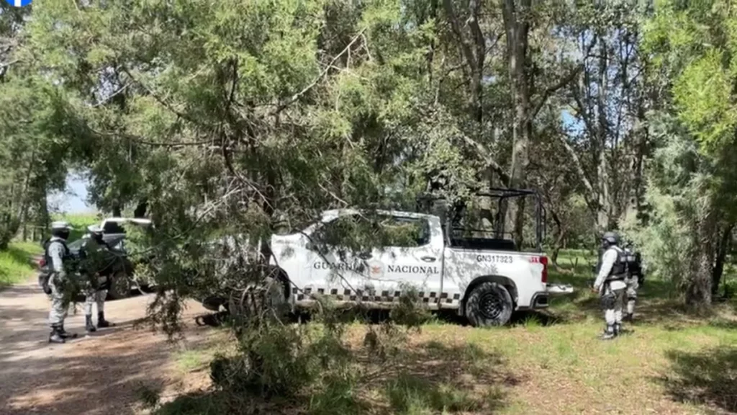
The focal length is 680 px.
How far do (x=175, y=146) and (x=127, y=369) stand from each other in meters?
3.89

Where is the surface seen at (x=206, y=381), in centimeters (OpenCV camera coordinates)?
(-164, 177, 691)

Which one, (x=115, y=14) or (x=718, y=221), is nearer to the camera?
(x=115, y=14)

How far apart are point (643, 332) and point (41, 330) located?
393 inches

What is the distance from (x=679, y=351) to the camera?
9.99 m

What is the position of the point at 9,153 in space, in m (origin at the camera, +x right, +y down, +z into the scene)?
(-11.28, -1.71, 21.34)

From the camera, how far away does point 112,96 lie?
6273mm

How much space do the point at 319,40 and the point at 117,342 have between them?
20.9ft

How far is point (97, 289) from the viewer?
218 inches

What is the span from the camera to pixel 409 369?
8.03m

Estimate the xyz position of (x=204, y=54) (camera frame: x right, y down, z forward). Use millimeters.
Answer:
(-1130, -1051, 4664)

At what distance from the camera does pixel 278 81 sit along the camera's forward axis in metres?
4.79

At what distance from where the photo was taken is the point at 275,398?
5969 mm

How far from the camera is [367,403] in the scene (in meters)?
6.50

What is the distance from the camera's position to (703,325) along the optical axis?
12.5m

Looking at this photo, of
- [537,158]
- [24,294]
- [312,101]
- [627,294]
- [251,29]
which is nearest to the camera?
[251,29]

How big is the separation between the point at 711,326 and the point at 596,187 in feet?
46.7

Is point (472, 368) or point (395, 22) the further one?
point (472, 368)

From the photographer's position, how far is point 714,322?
505 inches

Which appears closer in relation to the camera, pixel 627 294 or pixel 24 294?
pixel 627 294

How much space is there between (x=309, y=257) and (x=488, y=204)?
987 cm

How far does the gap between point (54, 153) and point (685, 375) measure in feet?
25.4

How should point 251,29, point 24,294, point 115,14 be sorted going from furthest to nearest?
point 24,294 → point 115,14 → point 251,29
